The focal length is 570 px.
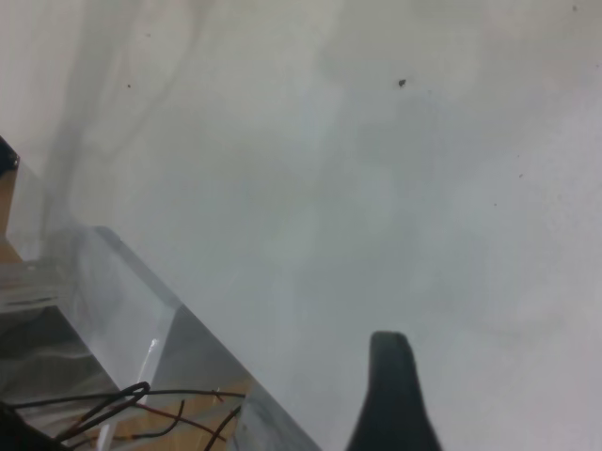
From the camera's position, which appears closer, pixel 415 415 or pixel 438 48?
pixel 415 415

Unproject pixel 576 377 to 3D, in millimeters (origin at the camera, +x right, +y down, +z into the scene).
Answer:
(134, 71, 277)

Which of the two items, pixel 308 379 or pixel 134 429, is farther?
pixel 134 429

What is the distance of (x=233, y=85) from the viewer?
16.84 inches

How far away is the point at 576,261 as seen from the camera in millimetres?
275

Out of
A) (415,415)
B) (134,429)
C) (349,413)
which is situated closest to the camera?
(415,415)

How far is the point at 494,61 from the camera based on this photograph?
0.296 metres

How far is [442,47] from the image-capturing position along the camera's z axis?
31.5 centimetres

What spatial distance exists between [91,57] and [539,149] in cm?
44.0

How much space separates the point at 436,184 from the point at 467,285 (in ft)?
0.190

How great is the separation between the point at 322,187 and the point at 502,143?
0.121 metres

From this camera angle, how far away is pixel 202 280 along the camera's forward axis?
0.465 meters

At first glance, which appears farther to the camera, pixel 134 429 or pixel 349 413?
pixel 134 429

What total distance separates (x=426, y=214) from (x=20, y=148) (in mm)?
537

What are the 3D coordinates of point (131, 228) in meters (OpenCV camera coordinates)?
(-0.152, -0.001, 0.529)

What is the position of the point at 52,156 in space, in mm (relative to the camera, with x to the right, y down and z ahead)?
(-264, -80, 625)

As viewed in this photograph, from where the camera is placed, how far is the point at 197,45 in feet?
1.485

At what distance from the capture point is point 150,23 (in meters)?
0.492

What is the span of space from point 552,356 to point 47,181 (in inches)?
21.41

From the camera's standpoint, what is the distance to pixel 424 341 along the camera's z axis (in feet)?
1.085

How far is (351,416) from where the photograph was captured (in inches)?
14.52

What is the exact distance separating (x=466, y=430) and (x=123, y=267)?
0.935 meters

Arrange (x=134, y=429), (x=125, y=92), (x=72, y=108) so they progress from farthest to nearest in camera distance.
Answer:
(x=134, y=429), (x=72, y=108), (x=125, y=92)
